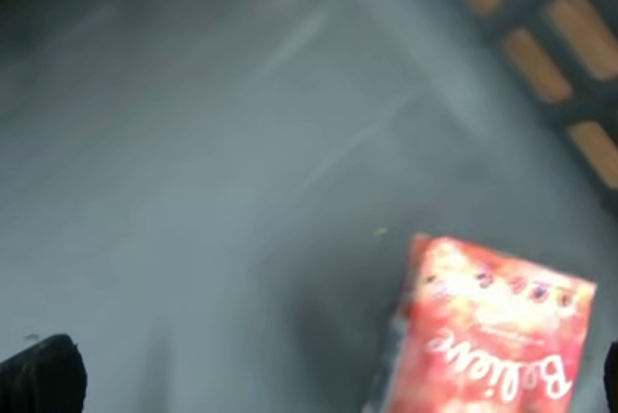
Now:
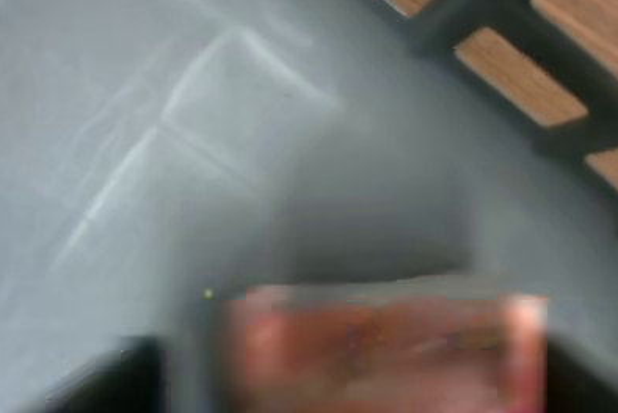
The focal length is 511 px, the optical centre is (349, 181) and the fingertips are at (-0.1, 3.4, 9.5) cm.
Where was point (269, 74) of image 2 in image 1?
[452, 113]
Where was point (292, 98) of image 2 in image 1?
[461, 131]
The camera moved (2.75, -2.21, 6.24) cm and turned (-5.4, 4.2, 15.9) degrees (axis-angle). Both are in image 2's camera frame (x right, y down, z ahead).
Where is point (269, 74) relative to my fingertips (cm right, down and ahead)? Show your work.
Same point in image 1: (452, 113)
Lens distortion: small
Corrected for the turn = (452, 113) rotated by (5.4, -4.2, -15.9) degrees = (386, 44)
Shift in x = 386 - 269 = 117 px
Pixels from centre = 386 - 349 = 37 px
Depth = (focal length × move right - pixels from centre × move ahead) / shift = (511 × 2.75 - 37 × 6.24) / 117 = (1405.25 - 230.88) / 117 = 1174.37 / 117 = 10.0 cm
Right of the camera = (x - centre x) × depth / focal length = (269 - 349) × 10.0 / 511 = -1.6 cm
Down from the camera = (y - centre y) × depth / focal length = (74 - 181) × 10.0 / 511 = -2.1 cm
From the fingertips = (right, down, depth) - fingertips = (-1.6, -2.1, 10.0) - (-0.1, 3.4, 9.5) = (-1.5, -5.5, 0.5) cm
Would closing now pinch that exact spot? no
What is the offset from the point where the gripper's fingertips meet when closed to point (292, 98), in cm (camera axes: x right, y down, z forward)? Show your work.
Same point in image 1: (461, 131)
Lens distortion: small
Corrected for the turn = (461, 131) rotated by (5.4, -4.2, -15.9) degrees = (400, 59)
Shift in x = 400 - 292 = 108 px
Pixels from centre = 400 - 349 = 51 px
Depth = (focal length × move right - pixels from centre × move ahead) / shift = (511 × 2.75 - 51 × 6.24) / 108 = (1405.25 - 318.24) / 108 = 1087.01 / 108 = 10.1 cm
Right of the camera = (x - centre x) × depth / focal length = (292 - 349) × 10.1 / 511 = -1.1 cm
Down from the camera = (y - centre y) × depth / focal length = (98 - 181) × 10.1 / 511 = -1.6 cm
From the fingertips = (right, down, depth) - fingertips = (-1.1, -1.6, 10.1) - (-0.1, 3.4, 9.5) = (-1.0, -5.0, 0.6) cm
Would closing now pinch that exact spot? no
